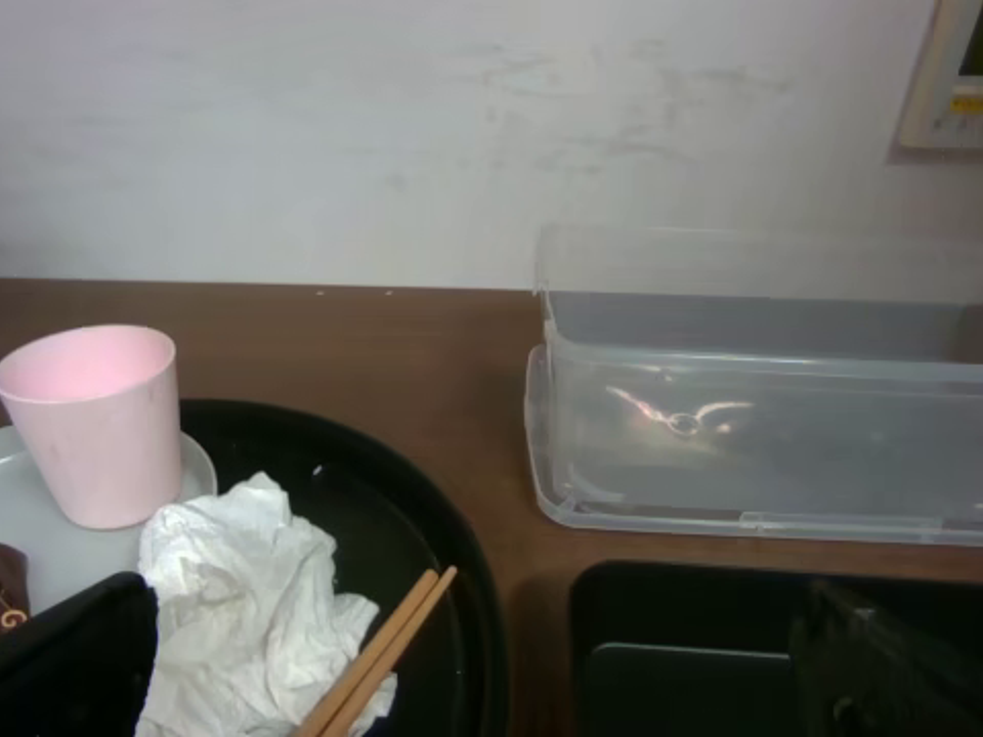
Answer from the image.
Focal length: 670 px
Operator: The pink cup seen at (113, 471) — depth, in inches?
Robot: 12.2 inches
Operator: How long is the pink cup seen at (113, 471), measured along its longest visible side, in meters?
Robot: 0.100 meters
